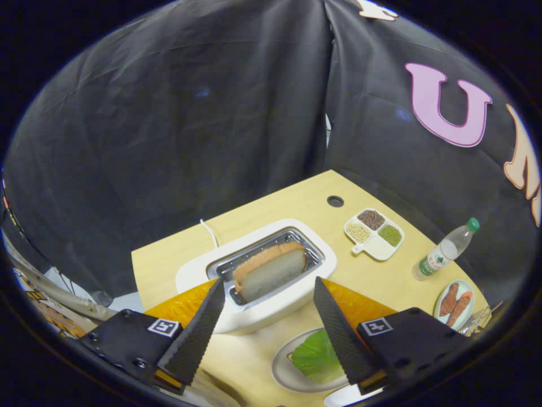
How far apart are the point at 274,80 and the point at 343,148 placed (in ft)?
1.310

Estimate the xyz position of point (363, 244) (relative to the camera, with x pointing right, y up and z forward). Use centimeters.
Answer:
(22.8, -11.4, 40.7)

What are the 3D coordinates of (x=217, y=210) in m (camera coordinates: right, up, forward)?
(-0.225, -0.030, 0.756)

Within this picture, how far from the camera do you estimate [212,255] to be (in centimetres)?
23.4

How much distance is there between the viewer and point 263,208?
0.547 meters

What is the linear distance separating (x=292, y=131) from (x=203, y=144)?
0.336 meters

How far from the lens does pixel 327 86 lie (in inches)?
22.00

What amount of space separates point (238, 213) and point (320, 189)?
0.950 ft

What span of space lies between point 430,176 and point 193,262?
0.661m

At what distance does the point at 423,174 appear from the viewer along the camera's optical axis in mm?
436

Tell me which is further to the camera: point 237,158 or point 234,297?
point 237,158

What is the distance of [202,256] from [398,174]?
63.6 centimetres

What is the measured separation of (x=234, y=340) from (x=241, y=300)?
18.6cm

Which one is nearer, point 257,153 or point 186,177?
point 186,177

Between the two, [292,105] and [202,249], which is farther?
[292,105]

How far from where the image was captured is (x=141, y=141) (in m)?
0.442

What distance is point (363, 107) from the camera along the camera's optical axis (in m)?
0.503

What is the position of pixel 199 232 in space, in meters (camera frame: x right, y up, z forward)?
(-0.198, -0.090, 0.475)

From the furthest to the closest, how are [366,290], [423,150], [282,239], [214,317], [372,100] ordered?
[372,100] > [423,150] > [366,290] > [282,239] > [214,317]

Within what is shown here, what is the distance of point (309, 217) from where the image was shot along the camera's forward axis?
0.512 meters

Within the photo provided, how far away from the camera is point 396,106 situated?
0.402m

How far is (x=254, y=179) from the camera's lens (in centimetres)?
75.8

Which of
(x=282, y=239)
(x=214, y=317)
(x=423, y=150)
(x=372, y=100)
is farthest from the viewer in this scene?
(x=372, y=100)
